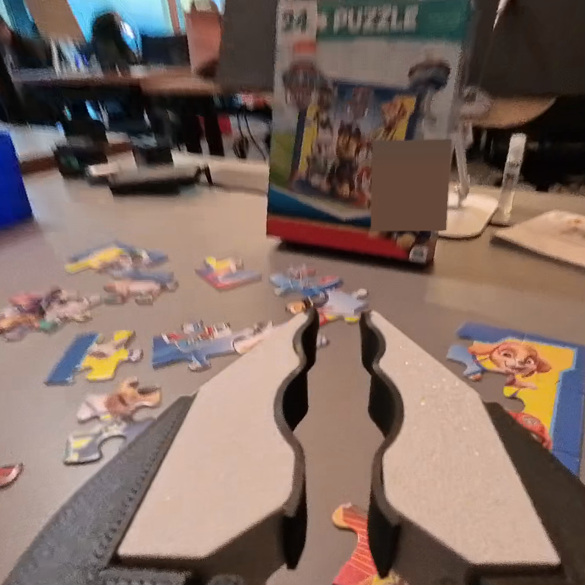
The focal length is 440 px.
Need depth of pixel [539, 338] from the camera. 12.0 inches
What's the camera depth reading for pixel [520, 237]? 18.2 inches
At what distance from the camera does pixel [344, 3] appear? 16.6 inches
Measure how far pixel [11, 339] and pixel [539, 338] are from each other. 15.9 inches
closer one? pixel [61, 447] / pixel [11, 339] Pixel [61, 447]
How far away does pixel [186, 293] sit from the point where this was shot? 16.4 inches
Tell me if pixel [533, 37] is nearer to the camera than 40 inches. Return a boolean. True
